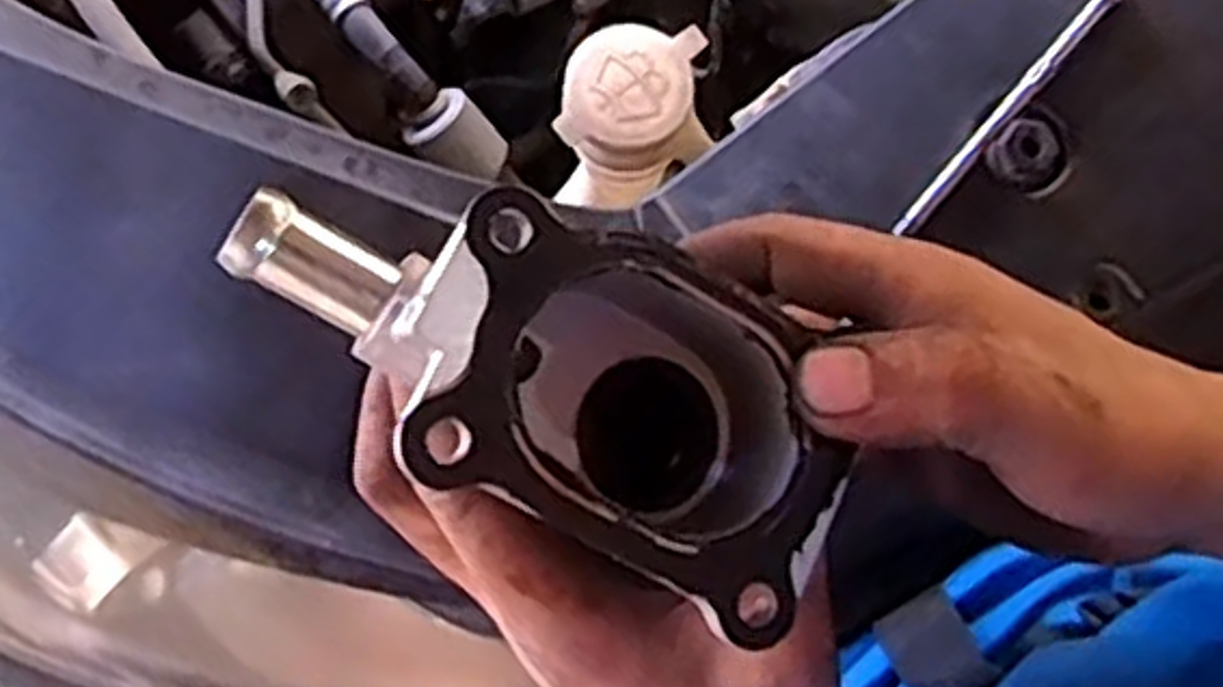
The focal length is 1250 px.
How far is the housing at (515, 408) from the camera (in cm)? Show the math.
Endpoints: (240, 211), (837, 513)
Real size: about 14.2 cm
Size in the image = sqrt((837 - 240)^2 + (513 - 211)^2) = 669 px
Distance = focal length * real size / size in the image = 1250 * 14.2 / 669 = 26.5 cm
